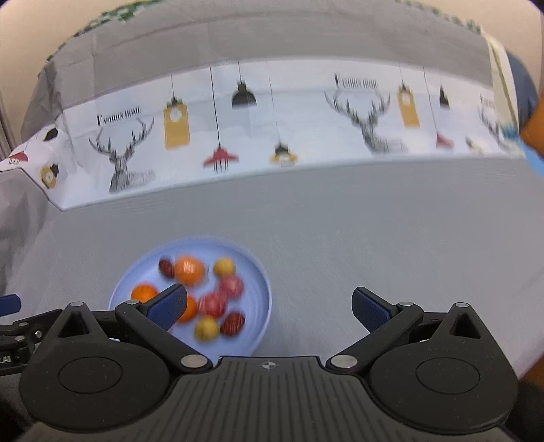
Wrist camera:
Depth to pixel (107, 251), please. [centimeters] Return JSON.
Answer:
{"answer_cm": 37}
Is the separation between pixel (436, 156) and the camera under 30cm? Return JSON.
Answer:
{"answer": false}
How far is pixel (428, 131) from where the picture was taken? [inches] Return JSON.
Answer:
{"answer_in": 23}
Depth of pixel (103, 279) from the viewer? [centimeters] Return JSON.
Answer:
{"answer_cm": 32}
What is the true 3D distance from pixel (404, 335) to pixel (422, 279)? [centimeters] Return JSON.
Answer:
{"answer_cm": 27}
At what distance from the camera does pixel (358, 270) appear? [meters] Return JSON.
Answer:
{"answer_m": 0.31}
